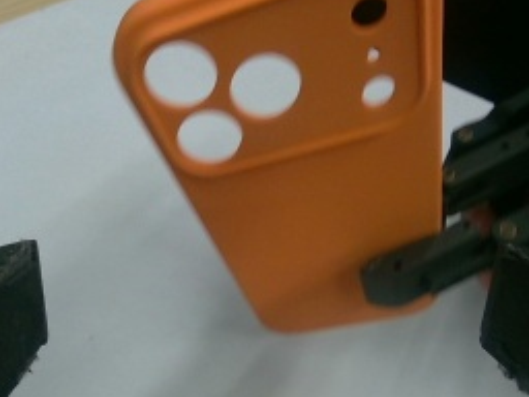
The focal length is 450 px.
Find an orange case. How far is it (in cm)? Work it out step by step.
Location: (321, 195)
Endpoints: (164, 155), (439, 155)
Span in the image = 439 - 164 = 275 px
Physical span ~ 7.7 cm
Distance from the camera = focal length * physical span / span in the image = 450 * 7.7 / 275 = 12.6 cm
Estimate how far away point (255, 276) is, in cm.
16.3
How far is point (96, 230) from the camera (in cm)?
25.0
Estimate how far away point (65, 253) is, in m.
0.237
